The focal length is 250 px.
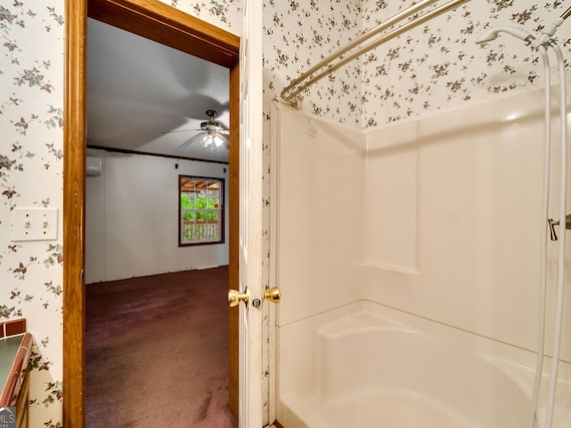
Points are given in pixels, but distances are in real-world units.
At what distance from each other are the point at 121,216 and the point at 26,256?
4199mm

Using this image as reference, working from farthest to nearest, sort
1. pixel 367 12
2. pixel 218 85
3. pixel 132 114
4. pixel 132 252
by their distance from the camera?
pixel 132 252, pixel 132 114, pixel 218 85, pixel 367 12

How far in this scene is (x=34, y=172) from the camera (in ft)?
2.66

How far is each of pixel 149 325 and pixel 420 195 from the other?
113 inches

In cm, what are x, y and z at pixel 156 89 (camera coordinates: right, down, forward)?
(-129, -123, 240)

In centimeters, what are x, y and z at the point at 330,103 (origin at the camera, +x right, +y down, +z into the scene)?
(29, -72, 164)

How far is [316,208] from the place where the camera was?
151 cm

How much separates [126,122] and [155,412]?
3.30 m

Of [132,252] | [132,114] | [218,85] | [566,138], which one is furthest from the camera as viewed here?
[132,252]

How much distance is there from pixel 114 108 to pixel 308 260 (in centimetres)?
294

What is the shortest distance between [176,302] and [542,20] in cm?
405

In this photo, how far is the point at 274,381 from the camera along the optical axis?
52.5 inches

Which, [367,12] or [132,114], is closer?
[367,12]

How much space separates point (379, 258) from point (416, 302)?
33 cm

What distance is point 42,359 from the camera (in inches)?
32.7

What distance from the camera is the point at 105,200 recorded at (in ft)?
14.0

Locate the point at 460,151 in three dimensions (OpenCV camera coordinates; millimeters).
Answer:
(953, -342, 1423)

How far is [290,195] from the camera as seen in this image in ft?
4.56

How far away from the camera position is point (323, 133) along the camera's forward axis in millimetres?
1547

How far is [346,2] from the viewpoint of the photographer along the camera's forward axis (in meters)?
1.74

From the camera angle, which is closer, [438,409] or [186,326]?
[438,409]

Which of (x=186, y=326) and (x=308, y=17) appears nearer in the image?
(x=308, y=17)

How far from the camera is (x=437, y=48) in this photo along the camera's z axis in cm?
151
